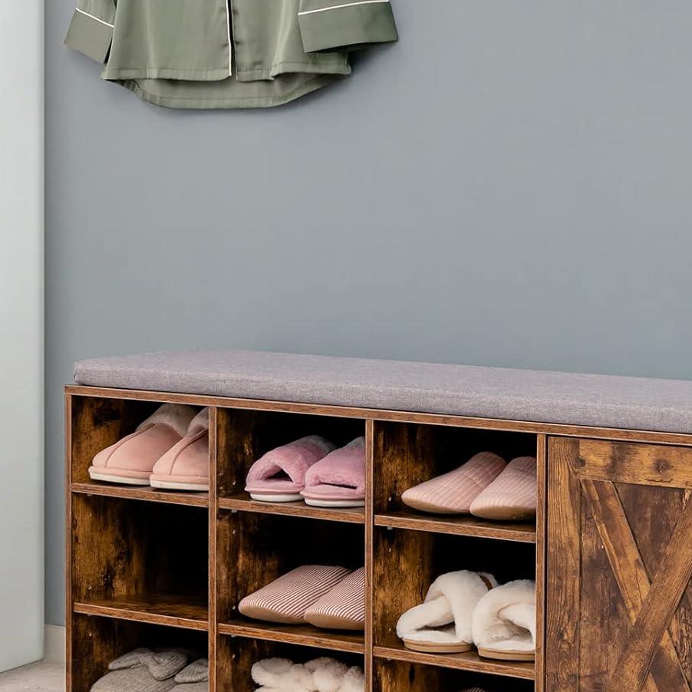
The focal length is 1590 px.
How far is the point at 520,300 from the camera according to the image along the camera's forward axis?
2.80 metres

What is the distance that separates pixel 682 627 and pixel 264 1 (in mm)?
1424

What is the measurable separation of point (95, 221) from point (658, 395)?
4.43 ft

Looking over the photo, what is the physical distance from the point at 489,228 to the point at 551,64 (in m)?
0.31

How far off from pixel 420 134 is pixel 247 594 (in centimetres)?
88

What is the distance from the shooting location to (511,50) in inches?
109

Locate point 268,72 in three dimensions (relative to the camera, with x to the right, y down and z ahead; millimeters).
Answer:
(-144, -509, 2987)

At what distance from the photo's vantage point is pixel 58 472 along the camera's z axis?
3339 millimetres

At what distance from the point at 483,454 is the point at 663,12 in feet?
2.60

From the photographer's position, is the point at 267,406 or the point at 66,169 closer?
the point at 267,406

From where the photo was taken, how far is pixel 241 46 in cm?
301

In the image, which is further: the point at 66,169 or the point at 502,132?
the point at 66,169

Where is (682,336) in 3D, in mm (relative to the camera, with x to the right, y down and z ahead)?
(565, -16, 2642)

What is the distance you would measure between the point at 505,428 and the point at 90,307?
1193 millimetres

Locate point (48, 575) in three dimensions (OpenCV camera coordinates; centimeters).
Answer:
(-63, 48, 337)

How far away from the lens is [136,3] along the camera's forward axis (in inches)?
123

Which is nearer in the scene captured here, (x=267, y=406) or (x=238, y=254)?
(x=267, y=406)

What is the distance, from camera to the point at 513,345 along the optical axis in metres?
2.81

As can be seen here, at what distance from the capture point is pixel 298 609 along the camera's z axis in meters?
2.67

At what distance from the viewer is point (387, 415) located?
250cm

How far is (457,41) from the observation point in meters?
2.83
